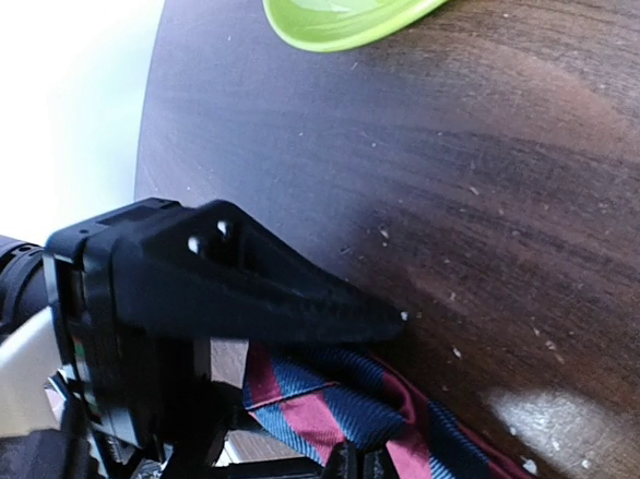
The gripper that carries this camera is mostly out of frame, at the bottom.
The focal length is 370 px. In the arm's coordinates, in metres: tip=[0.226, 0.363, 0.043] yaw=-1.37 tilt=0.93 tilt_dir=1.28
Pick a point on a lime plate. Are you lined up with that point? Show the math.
Lime plate: pixel (321, 26)
Spot straight below the gripper: (430, 424)
Gap right in the picture ≈ -0.025 m
Gap up in the picture ≈ 0.137 m
Picture right, in the arm's axes = (cos(yaw), sin(yaw)) = (cos(-1.37), sin(-1.37)) = (0.199, -0.980)
Picture up, in the arm's axes = (-sin(yaw), cos(yaw)) = (0.980, 0.199)
Move = gap right × picture right + gap up × picture up = -0.025 × (0.199, -0.980) + 0.137 × (0.980, 0.199) = (0.129, 0.052) m
New position = tip + move = (0.226, 0.363) + (0.129, 0.052) = (0.355, 0.415) m
Length of the move = √(0.129² + 0.052²) = 0.139 m
Lined up (within 0.02 m)? 0.139 ≥ 0.02, so no
